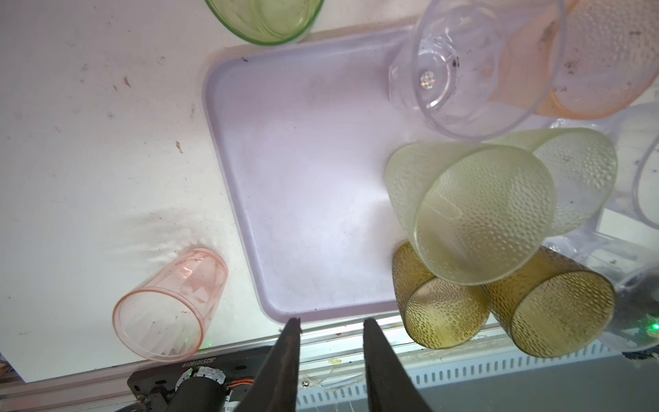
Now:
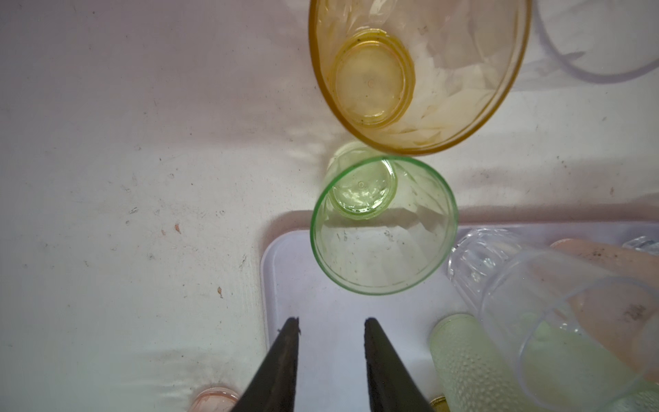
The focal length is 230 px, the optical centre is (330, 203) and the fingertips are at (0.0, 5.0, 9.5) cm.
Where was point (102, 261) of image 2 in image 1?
[70, 125]
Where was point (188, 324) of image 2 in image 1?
[158, 185]
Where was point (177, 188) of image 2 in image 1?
[117, 37]
